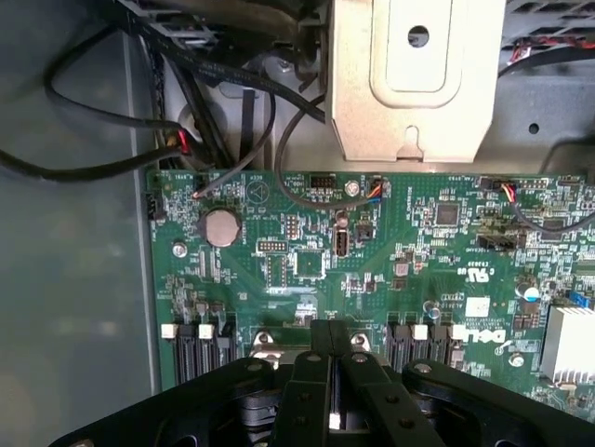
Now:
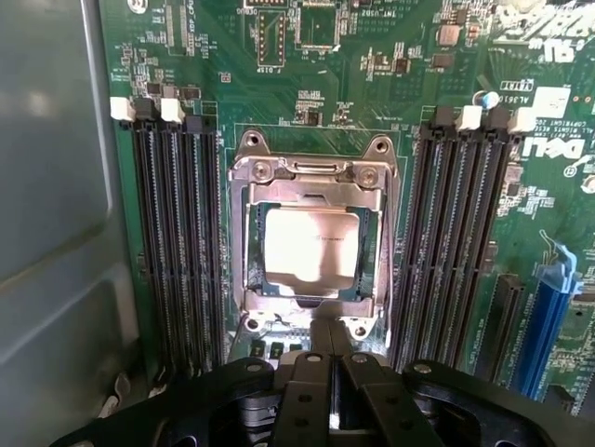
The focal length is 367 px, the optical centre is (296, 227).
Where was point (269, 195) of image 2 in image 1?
hidden
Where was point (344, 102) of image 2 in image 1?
[330, 311]
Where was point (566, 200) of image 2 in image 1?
[499, 371]
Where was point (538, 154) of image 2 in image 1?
[474, 340]
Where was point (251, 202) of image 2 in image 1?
hidden
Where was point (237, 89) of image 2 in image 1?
[252, 304]
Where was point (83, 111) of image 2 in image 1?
[139, 330]
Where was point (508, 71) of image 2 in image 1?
[445, 288]
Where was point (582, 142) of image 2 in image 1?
[504, 331]
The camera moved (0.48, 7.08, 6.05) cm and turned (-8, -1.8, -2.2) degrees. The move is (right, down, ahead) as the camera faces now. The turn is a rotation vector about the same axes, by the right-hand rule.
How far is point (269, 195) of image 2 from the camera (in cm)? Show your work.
Same point in image 1: hidden, so can't triangulate
Estimated depth ≈ 16.1 cm
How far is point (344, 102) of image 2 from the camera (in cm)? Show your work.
Same point in image 1: (330, 311)
Lens distortion: small
Without the rotation = (330, 311) rotated by (8, 1.8, 2.2) degrees = (339, 260)
Parallax in y = 260 − 102 = 158 px
Pixels from centre = 260 − 227 = 33 px
Depth = (focal length × move down − pixels from centre × move ahead) ÷ parallax = (367 × 7.08 − 33 × 6.05) ÷ 158 = (2598.36 − 199.65) ÷ 158 = 2398.71 ÷ 158 = 15.2 cm
